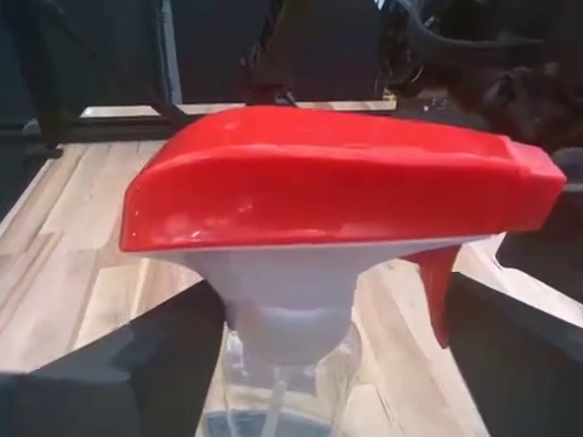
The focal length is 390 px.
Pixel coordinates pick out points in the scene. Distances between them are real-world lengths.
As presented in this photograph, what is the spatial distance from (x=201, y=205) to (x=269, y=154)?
0.049ft

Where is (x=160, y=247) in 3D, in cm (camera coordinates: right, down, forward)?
(-2.4, 0.5, 7.2)

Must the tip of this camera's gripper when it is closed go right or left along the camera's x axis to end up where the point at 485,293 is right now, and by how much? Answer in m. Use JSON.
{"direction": "right", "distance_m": 0.033}

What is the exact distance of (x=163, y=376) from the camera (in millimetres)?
66

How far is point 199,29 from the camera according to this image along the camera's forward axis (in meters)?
1.441

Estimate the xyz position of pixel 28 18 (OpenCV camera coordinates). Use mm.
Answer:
(-394, -300, 589)

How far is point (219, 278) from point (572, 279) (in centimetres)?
13.4

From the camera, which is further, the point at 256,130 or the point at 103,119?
the point at 103,119

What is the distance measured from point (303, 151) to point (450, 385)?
33.9 centimetres

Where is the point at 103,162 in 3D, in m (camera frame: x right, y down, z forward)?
(-0.309, -0.093, 0.648)

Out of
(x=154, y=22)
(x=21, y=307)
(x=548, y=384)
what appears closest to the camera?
(x=548, y=384)

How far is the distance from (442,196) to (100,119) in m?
0.803

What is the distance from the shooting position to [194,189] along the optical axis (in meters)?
0.067

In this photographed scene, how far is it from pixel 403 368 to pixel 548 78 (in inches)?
10.35

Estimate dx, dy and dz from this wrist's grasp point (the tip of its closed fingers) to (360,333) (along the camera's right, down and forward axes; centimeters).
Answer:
(5.4, 9.1, 26.6)

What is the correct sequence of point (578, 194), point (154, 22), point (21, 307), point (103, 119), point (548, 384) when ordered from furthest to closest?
point (154, 22), point (103, 119), point (21, 307), point (578, 194), point (548, 384)

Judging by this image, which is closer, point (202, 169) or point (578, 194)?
point (202, 169)

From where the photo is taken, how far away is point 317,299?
0.289 feet

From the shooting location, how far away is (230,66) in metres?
1.539

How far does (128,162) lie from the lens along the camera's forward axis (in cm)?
65.1

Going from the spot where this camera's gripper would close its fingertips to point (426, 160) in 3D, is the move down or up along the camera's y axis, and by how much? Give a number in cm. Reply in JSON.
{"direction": "up", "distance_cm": 2.9}

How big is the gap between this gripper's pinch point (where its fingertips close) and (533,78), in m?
0.150

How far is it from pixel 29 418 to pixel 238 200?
0.132 feet

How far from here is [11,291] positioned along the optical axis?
1.329 ft

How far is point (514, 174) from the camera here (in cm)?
7.2

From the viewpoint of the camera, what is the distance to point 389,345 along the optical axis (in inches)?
14.46

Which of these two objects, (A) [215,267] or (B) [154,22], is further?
(B) [154,22]
